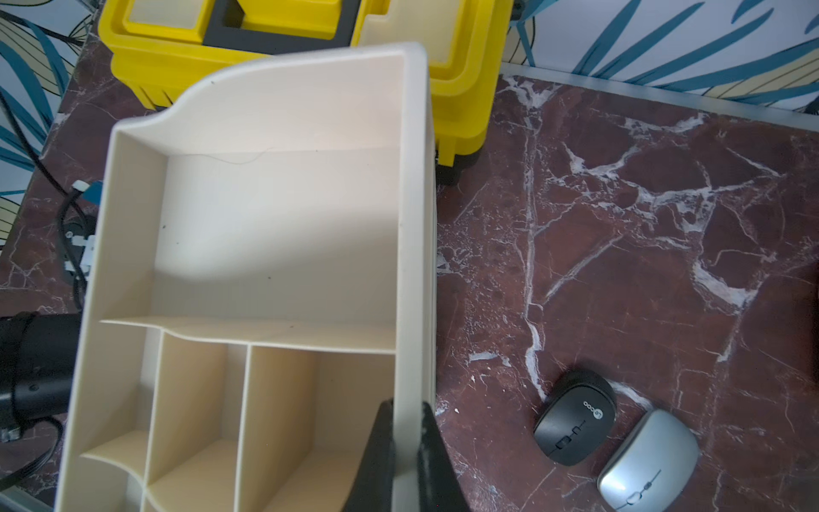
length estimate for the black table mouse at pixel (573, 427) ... 10.0 cm
